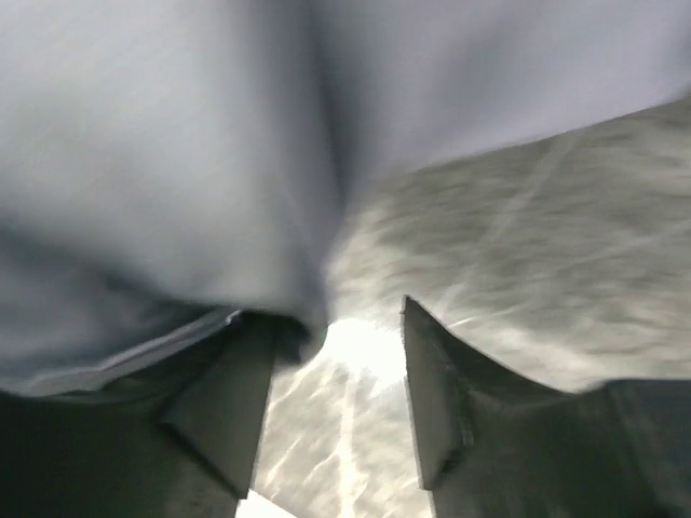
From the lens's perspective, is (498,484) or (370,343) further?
(370,343)

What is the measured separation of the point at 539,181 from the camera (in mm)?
264

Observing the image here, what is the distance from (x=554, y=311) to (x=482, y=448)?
22.3 cm

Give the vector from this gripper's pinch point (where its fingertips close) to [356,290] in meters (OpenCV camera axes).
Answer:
(0.007, 0.006, 0.164)

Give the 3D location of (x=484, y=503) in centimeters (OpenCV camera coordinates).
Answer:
(2.1, 3.9, 6.7)

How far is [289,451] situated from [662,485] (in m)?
0.337

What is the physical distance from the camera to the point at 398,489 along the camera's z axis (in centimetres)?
29.1

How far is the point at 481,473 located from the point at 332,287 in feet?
0.861

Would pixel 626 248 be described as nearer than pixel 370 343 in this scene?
Yes

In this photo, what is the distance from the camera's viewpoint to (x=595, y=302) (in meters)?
0.248

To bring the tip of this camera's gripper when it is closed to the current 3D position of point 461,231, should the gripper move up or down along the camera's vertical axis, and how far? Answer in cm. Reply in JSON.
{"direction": "up", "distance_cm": 3.5}

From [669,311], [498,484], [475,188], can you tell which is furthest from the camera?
[475,188]

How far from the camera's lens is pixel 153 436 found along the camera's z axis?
0.061 meters

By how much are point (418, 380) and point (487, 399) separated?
0.176ft

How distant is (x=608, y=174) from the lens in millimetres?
249

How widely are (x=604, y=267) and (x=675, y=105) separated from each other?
9.8cm

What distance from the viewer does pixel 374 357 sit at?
0.304 m

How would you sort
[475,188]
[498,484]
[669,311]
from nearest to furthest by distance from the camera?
[498,484], [669,311], [475,188]

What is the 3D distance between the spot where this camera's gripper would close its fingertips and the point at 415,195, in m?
0.168

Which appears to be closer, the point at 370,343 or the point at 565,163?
the point at 565,163

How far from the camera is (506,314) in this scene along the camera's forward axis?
26.8cm

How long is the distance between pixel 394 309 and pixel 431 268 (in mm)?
39

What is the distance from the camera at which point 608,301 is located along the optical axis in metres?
0.245

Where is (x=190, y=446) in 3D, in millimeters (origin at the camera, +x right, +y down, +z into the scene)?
(-29, 34, 75)

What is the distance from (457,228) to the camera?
28.4cm

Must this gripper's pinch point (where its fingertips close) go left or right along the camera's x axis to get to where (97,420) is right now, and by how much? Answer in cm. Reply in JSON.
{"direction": "left", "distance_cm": 2.4}

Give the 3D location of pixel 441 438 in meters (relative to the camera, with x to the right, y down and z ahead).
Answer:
(0.018, 0.037, 0.086)
